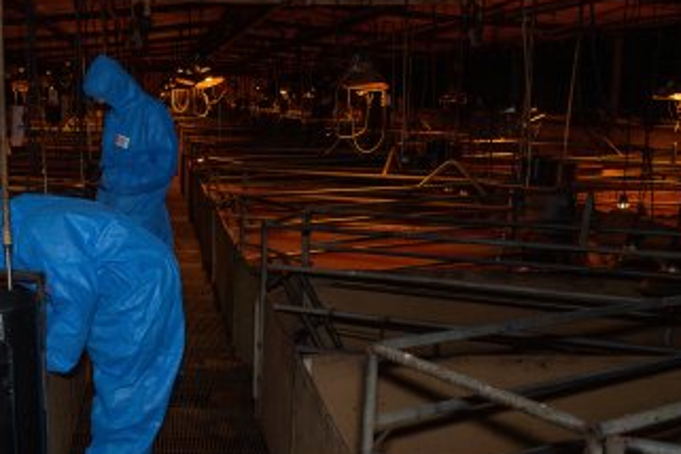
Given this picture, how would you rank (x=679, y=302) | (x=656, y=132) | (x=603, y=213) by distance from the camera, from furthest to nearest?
(x=656, y=132), (x=603, y=213), (x=679, y=302)

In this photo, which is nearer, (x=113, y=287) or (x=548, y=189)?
(x=113, y=287)

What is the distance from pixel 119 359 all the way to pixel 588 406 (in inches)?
110

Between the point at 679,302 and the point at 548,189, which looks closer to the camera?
the point at 679,302

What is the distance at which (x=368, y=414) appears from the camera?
9.83 ft

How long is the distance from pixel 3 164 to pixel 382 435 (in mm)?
1919

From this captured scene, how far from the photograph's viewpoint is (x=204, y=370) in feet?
22.4

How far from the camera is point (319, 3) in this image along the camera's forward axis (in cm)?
1088

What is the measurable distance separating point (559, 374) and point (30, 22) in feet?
12.7

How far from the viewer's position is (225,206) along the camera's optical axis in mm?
9586

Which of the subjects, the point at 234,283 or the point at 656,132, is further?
the point at 656,132

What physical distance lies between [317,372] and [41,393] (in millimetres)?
1598

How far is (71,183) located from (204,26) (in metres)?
13.9

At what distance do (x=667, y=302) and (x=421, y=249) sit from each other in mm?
7664

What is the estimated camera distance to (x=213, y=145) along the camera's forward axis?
67.0ft

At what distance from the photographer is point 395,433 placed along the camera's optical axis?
15.6 feet

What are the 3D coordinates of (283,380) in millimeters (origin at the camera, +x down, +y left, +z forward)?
(860, 325, 4617)

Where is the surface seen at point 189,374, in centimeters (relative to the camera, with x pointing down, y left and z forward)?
(121, 124, 670)

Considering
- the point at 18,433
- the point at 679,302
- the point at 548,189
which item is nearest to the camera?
the point at 18,433

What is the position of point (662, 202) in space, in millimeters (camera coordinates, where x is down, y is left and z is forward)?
(-338, -4885, 13961)

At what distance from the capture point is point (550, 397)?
5.09 meters

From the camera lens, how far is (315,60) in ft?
93.8

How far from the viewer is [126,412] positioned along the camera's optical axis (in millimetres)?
4404
